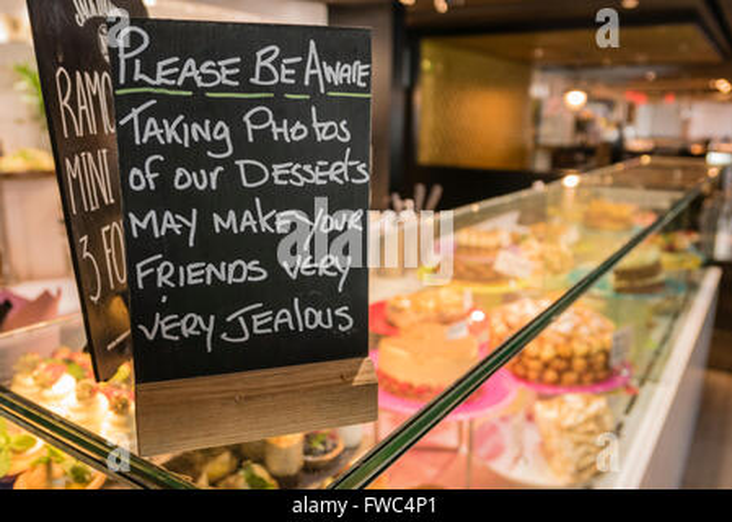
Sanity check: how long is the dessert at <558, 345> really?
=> 0.24 m
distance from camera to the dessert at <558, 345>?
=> 1.73 m
